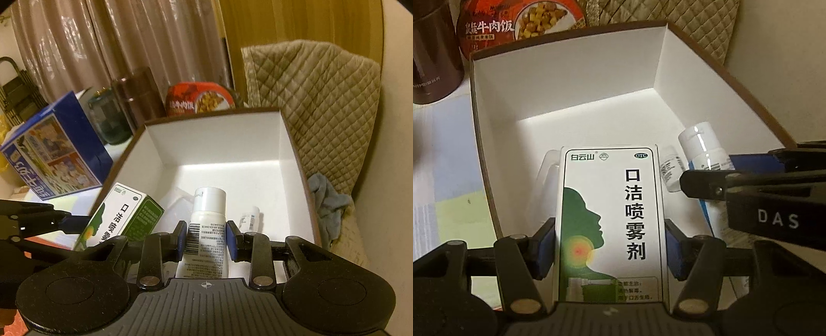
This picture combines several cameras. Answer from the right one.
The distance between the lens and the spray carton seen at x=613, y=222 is 132 mm.
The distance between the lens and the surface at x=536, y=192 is 297 mm.
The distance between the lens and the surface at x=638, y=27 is 316 mm.
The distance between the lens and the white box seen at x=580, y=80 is 343 mm.
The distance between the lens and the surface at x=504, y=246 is 92 mm.
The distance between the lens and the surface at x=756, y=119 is 252 mm.
